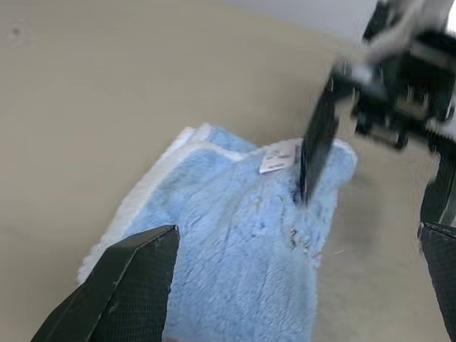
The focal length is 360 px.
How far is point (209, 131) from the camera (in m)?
0.250
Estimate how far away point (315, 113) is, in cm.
20.9
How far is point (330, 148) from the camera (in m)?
0.220
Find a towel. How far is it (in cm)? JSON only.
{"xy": [240, 279], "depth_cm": 15.8}
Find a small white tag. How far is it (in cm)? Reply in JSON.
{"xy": [277, 158], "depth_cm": 21.2}
